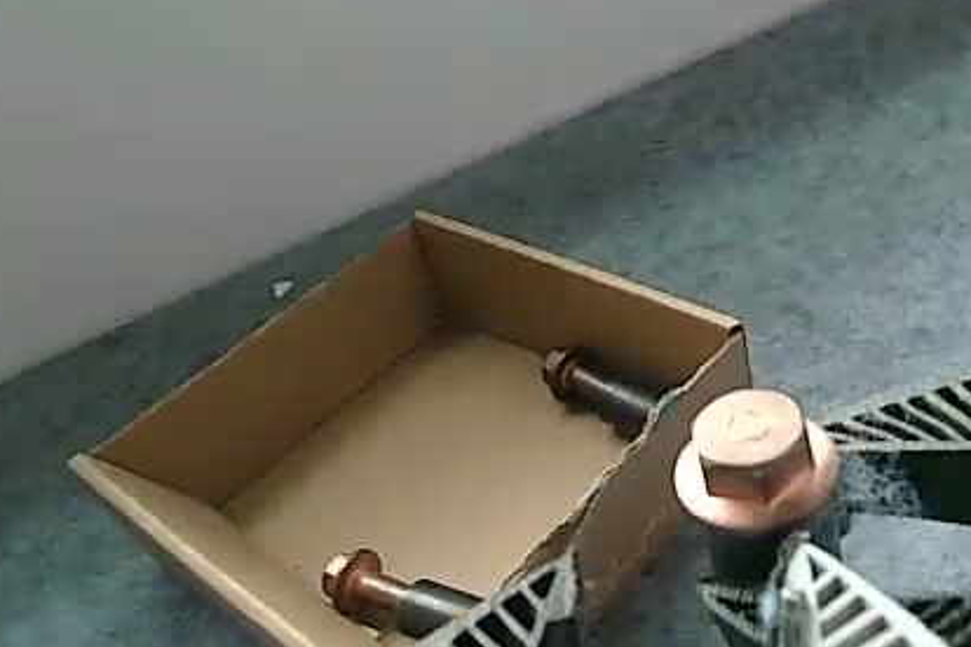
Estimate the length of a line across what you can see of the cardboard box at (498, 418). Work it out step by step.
Real size ≈ 15.3 cm
Opposite edges: (229, 608), (670, 297)
Size in the image = sqrt((670 - 229)^2 + (608 - 297)^2) = 540 px
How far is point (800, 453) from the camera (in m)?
0.13
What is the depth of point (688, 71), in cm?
53.1
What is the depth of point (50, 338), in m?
0.45
